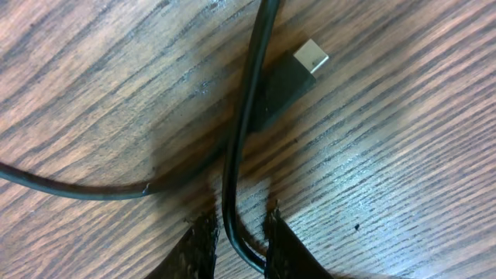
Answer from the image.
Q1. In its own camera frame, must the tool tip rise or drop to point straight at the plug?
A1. up

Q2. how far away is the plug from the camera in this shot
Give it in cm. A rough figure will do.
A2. 7

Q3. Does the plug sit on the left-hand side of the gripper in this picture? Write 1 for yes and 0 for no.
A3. 0

